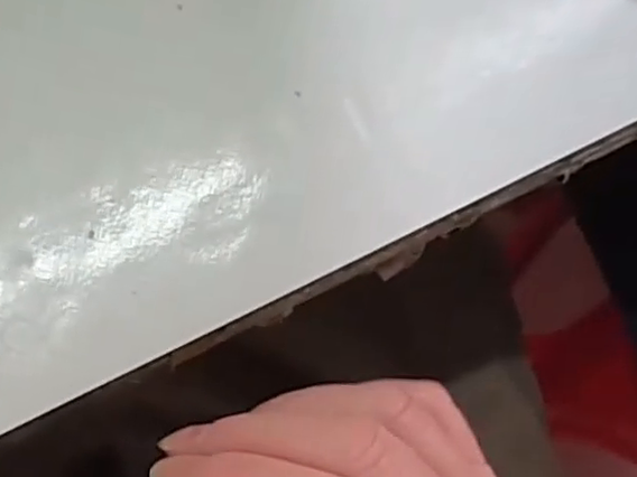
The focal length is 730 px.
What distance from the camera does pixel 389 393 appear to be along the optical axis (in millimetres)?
189

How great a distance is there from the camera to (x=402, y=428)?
18.1 cm

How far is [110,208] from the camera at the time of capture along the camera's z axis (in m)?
0.23

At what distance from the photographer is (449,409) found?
8.09 inches

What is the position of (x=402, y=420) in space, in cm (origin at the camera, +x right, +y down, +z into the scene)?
(2.0, 4.6, 18.3)

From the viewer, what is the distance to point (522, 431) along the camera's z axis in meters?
0.44

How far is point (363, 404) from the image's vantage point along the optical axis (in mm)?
180

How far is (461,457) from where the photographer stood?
19.3cm

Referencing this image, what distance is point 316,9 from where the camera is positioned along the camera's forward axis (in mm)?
243

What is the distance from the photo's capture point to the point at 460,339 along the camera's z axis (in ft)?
1.52
